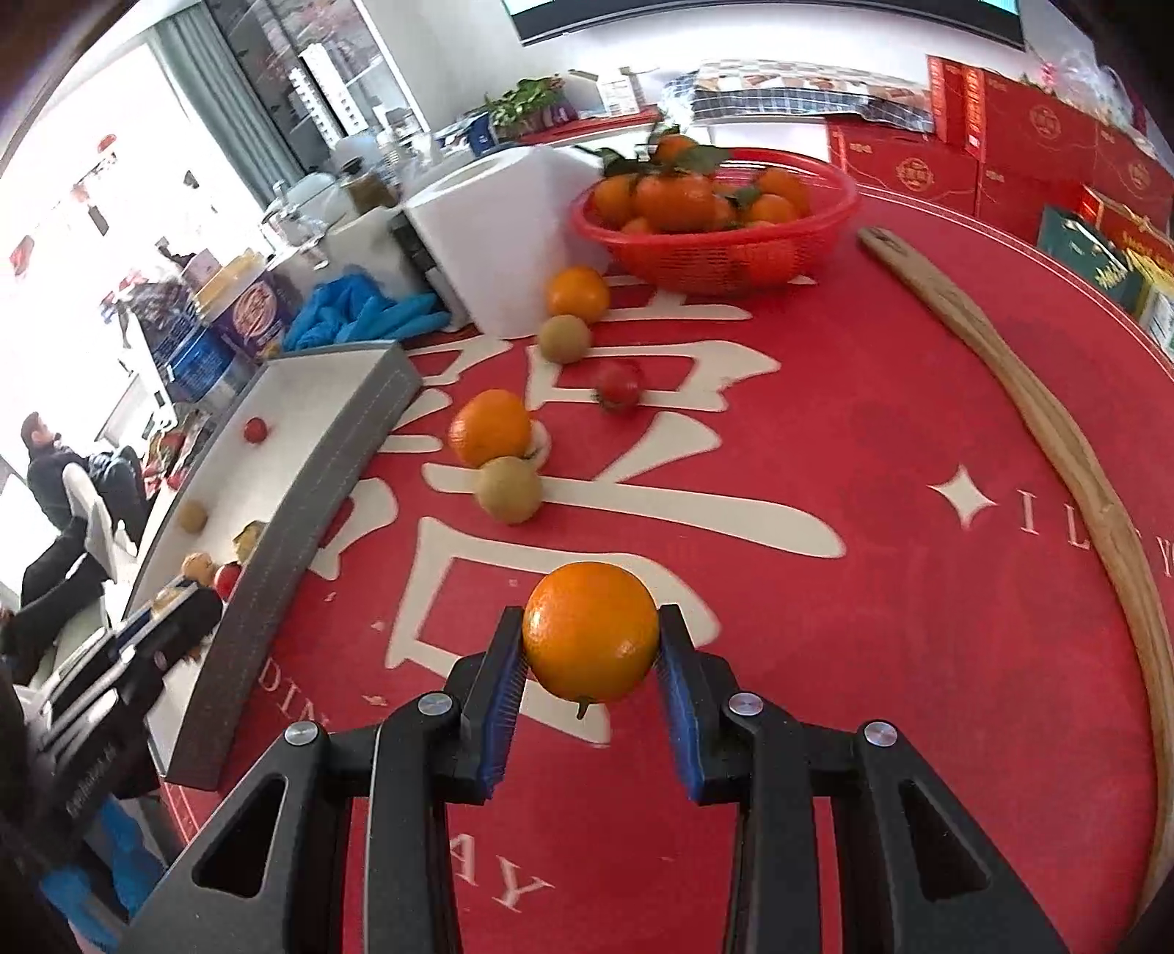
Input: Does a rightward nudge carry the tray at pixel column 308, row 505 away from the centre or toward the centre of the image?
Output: Toward the centre
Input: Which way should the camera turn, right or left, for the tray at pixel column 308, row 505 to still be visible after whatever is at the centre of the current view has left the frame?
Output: Left
